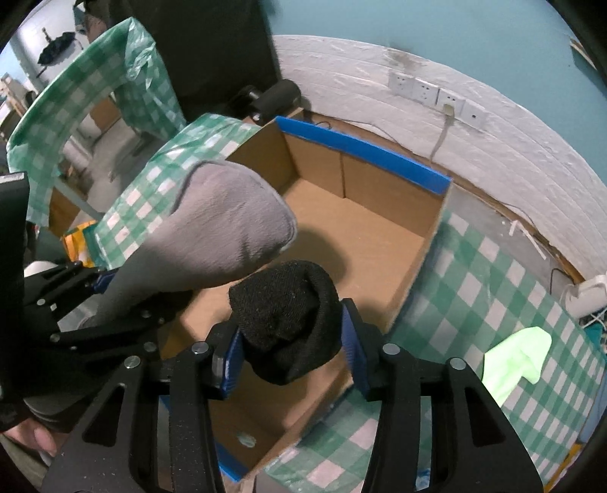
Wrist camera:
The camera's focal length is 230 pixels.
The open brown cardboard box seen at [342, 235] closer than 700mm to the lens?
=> yep
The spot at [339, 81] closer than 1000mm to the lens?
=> yep
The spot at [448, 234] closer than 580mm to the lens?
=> yep
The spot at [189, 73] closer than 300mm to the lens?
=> nope
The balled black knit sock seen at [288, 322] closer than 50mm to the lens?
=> nope
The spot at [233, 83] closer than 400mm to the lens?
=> nope
